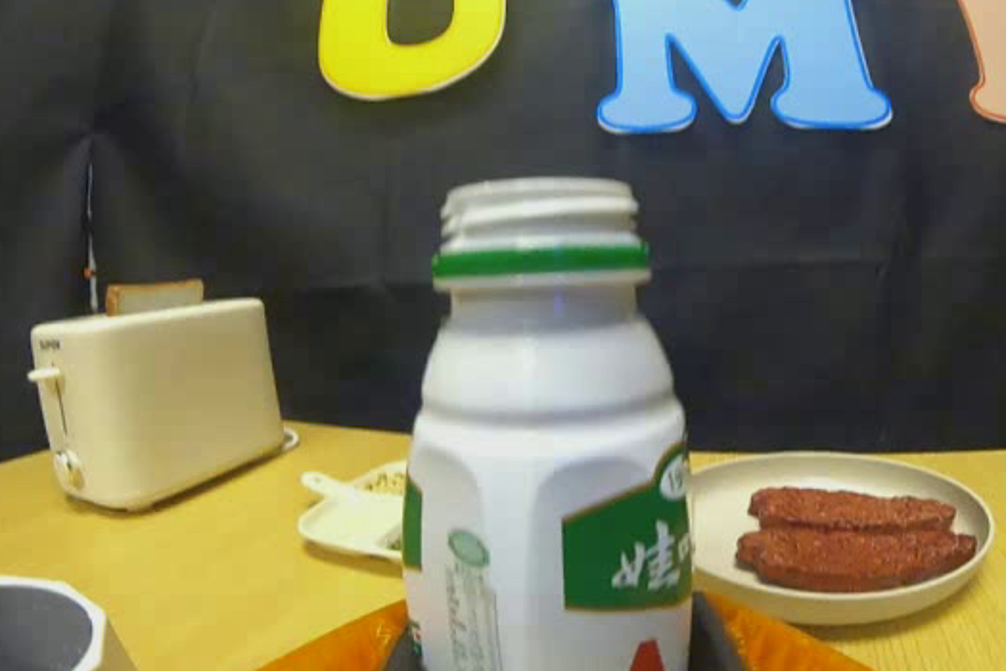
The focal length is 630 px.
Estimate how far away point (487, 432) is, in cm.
10.0
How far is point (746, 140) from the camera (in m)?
0.649
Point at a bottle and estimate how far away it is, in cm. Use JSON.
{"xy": [548, 451], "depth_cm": 9.7}
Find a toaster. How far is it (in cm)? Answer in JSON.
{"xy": [148, 378], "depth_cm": 41.6}
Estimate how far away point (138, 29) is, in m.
0.847
